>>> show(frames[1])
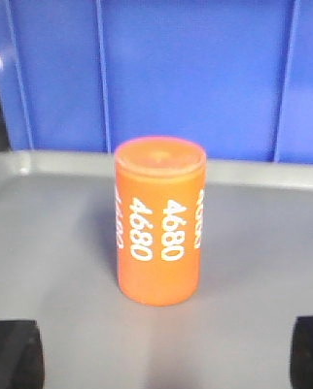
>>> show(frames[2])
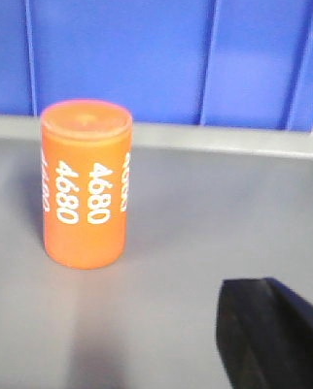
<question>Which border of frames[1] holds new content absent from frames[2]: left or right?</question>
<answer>left</answer>
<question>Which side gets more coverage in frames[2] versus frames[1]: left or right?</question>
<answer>right</answer>
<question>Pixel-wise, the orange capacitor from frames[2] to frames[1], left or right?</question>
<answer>right</answer>
